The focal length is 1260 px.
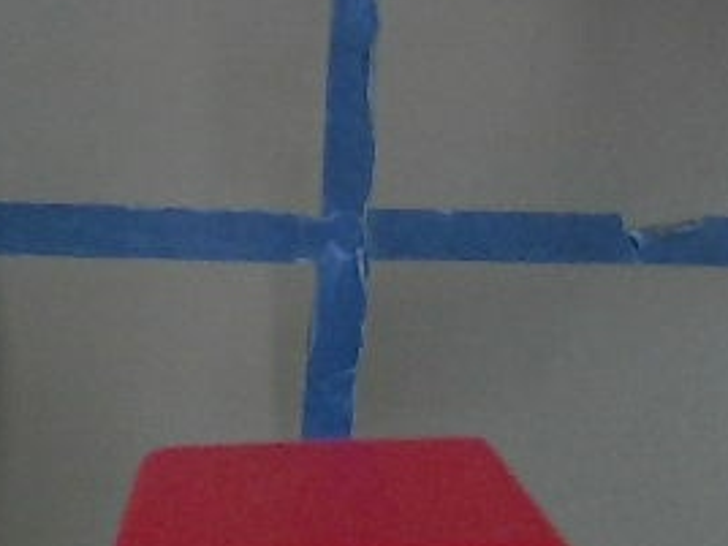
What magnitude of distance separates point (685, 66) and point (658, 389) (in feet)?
0.206

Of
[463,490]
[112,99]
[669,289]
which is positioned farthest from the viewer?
[669,289]

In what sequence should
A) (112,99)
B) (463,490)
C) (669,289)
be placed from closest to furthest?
(463,490) < (112,99) < (669,289)

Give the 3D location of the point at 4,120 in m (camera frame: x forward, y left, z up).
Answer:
(0.224, 0.065, 0.028)

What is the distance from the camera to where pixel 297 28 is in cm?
23.2

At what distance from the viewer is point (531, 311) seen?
0.248 m

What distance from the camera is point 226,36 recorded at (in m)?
0.230

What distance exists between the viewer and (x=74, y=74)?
22.5 cm

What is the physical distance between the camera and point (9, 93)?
223mm

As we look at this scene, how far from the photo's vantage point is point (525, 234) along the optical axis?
0.805ft

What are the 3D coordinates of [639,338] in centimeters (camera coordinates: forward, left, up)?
(25.3, -5.3, -1.3)

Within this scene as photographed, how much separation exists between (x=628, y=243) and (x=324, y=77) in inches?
2.65

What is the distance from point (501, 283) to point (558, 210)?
0.70 inches

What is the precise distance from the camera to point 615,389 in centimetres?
25.3

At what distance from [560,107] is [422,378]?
5.8 centimetres

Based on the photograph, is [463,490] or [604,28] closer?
[463,490]

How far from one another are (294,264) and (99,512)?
6.0cm

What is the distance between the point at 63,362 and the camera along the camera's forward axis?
0.232 m

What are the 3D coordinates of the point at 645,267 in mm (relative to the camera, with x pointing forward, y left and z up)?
(251, -54, 1)

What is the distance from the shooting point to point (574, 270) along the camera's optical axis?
0.814 ft

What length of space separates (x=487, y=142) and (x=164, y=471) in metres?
0.110
